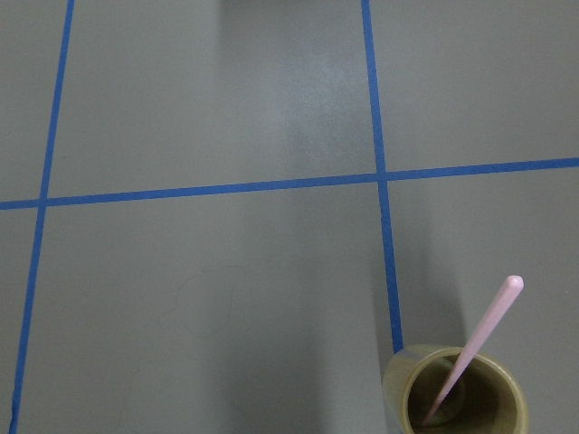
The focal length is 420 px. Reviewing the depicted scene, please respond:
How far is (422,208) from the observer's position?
0.443m

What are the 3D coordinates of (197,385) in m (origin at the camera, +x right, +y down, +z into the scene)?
(-0.094, 0.173, 0.426)

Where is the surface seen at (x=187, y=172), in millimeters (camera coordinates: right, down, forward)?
(-120, -51, 488)

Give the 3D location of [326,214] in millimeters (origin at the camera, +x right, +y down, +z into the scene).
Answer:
(39, -1, 454)

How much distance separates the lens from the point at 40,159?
51.9cm

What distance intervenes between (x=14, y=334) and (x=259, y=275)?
283 millimetres

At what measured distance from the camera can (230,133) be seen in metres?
0.494

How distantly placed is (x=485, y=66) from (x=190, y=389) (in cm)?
47.6

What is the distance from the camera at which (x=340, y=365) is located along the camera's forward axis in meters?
0.413

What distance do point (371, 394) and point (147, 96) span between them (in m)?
0.428

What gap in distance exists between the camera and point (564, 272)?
409 millimetres

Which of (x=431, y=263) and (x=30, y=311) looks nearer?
(x=431, y=263)

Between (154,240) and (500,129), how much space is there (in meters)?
0.401

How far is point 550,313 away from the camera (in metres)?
0.401

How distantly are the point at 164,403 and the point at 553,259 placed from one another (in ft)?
1.363

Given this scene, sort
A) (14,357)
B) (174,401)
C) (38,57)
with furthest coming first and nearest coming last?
(38,57)
(14,357)
(174,401)

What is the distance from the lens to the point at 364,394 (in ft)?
1.324

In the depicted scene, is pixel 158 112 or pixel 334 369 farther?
pixel 158 112

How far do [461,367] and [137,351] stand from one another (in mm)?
320

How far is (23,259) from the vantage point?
0.487m

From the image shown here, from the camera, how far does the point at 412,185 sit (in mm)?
450

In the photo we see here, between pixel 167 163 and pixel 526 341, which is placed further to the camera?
pixel 167 163

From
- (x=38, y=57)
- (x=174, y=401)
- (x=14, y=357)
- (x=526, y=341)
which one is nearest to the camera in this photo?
(x=526, y=341)
